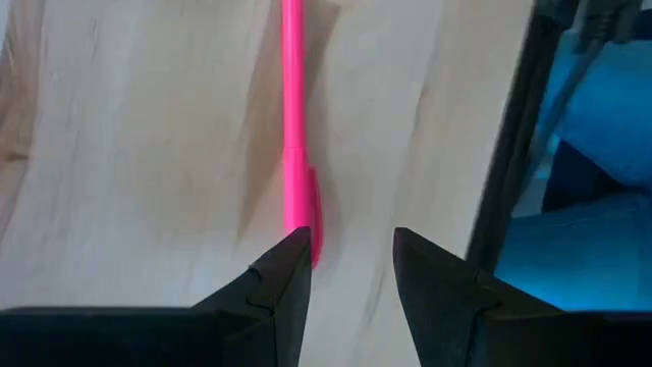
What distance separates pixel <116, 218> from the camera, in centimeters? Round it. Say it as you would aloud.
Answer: Fifteen centimetres.
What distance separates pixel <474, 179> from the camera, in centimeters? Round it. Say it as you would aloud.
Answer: Nineteen centimetres.
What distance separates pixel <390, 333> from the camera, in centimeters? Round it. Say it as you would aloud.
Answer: Nineteen centimetres.
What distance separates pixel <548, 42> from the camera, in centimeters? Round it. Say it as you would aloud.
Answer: Nineteen centimetres.
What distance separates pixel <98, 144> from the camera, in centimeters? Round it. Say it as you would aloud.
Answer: Fourteen centimetres.
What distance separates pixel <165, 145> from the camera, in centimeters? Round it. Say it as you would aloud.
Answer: Fifteen centimetres.
